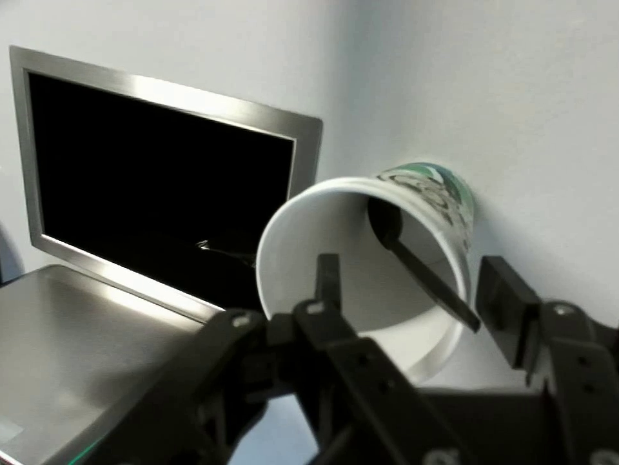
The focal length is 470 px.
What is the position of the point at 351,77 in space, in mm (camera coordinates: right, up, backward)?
(25, 94, -287)

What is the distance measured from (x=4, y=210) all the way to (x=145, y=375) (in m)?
0.269

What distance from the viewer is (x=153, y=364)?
1.173 feet

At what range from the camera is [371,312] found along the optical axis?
0.239 metres

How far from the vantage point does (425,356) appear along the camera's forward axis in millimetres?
196

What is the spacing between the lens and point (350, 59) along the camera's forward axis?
28.4cm

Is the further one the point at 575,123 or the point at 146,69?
the point at 146,69

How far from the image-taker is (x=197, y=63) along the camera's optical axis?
1.089 feet

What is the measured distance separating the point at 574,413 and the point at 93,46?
0.398 metres

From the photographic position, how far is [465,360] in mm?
313

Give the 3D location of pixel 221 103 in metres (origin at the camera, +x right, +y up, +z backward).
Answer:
(-0.061, 0.090, -0.332)

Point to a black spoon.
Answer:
[428, 278]

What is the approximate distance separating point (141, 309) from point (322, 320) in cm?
33.7

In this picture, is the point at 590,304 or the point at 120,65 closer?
the point at 590,304

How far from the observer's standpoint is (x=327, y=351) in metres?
0.099

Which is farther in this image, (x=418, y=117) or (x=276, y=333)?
(x=418, y=117)

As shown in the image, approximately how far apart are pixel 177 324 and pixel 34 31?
0.266 m

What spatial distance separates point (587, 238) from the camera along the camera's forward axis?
0.842 feet
